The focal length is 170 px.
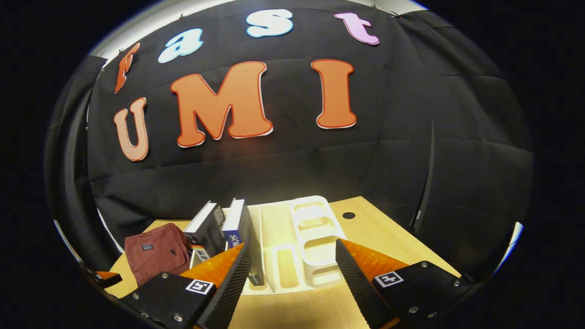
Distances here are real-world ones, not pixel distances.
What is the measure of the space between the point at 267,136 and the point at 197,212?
1.653 ft

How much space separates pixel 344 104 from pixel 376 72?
256 mm

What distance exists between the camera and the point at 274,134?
57.8cm

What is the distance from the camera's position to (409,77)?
0.55 m

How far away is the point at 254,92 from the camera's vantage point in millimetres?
505

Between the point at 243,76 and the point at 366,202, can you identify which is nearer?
the point at 243,76

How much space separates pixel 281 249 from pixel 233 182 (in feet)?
1.10

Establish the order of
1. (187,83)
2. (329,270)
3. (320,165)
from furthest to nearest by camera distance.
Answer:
(320,165), (187,83), (329,270)

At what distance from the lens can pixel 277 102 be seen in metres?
0.54

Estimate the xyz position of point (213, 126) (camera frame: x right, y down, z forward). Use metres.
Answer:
(-0.269, -0.151, 0.523)

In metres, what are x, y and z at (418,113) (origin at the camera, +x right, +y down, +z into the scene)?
(0.614, -0.289, 0.612)

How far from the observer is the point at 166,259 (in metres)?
0.33

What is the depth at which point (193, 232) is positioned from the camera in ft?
0.80

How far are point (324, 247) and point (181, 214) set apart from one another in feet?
2.24

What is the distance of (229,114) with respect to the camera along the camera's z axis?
0.52 metres

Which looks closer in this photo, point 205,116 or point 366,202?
point 205,116

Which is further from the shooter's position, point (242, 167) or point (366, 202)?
point (366, 202)

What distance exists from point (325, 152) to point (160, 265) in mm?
746

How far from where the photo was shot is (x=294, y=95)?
53.8 centimetres

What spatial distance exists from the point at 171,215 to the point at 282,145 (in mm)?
666

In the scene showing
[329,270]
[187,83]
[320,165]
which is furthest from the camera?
[320,165]

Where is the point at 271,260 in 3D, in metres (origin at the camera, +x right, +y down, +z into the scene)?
(-0.059, 0.323, 0.421)

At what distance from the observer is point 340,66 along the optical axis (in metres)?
0.52
